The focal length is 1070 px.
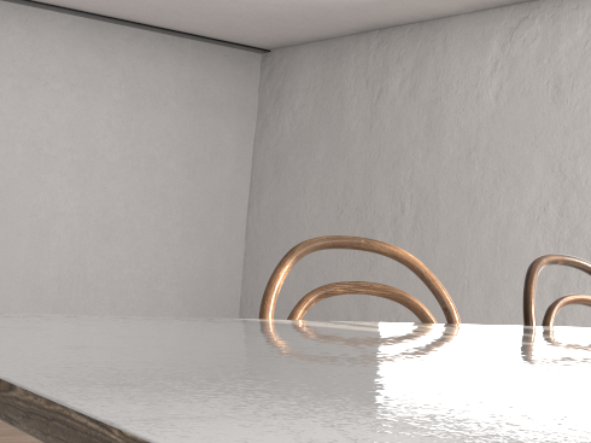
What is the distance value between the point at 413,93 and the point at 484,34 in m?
0.75

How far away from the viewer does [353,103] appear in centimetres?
778

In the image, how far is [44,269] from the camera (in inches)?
316

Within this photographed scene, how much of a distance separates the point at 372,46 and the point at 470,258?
6.26 ft

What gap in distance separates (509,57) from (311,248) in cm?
482

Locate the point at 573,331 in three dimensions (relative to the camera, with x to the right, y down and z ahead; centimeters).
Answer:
(50, 20, 188)

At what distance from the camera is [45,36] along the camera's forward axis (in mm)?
7979

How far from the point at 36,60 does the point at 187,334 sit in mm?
6997

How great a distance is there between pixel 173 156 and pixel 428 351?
24.2 feet

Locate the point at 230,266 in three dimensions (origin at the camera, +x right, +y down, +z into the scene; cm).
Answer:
(-52, 36, 885)

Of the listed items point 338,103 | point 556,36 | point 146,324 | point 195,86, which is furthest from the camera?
point 195,86

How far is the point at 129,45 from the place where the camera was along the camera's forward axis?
8.33 metres

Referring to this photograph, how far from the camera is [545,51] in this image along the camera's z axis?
243 inches

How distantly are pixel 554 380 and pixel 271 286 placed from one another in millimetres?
809

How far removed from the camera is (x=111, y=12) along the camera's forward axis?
7912 mm

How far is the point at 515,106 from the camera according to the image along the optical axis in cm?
635

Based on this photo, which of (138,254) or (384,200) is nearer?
(384,200)

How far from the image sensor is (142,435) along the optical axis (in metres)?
0.64

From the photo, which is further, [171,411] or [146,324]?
[146,324]

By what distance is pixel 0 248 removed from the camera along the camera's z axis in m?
7.86

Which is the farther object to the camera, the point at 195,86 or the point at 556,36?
the point at 195,86

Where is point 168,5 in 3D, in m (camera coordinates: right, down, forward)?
(-0.87, -1.49, 7.46)

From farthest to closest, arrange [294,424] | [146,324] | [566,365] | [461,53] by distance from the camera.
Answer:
[461,53] > [146,324] > [566,365] > [294,424]
